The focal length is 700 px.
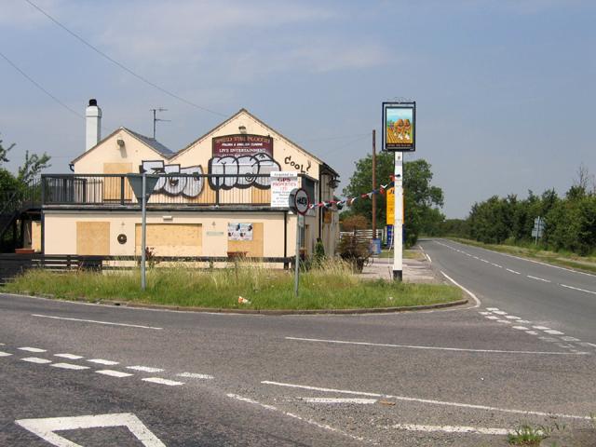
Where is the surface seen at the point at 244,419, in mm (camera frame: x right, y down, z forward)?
(-489, 1789, 6363)

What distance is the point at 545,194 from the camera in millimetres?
72000

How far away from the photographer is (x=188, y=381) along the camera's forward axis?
8078 mm

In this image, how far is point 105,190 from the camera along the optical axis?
2980cm

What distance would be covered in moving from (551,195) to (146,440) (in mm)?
68830

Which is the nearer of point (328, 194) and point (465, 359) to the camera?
point (465, 359)

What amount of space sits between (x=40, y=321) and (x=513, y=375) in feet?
30.1

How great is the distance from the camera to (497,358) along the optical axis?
1016 cm

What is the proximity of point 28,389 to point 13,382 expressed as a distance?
19.1 inches

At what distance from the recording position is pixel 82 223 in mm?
28031

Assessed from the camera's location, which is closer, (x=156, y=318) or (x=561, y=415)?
(x=561, y=415)

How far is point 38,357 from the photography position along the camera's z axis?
963 centimetres

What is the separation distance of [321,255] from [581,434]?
24.1 metres

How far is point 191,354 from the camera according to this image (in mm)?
10078

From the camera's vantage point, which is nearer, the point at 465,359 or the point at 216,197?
the point at 465,359

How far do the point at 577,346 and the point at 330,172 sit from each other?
31.5 m

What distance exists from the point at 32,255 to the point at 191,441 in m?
20.0

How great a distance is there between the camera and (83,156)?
3928 centimetres

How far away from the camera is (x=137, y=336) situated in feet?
38.9

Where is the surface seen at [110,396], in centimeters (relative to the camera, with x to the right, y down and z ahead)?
(-195, 180, 726)

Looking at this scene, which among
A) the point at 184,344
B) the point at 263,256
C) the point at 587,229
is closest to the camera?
the point at 184,344

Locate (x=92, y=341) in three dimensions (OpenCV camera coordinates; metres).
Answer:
(-3.30, 1.89, 11.21)

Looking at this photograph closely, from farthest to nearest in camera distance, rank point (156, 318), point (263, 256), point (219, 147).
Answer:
point (219, 147)
point (263, 256)
point (156, 318)
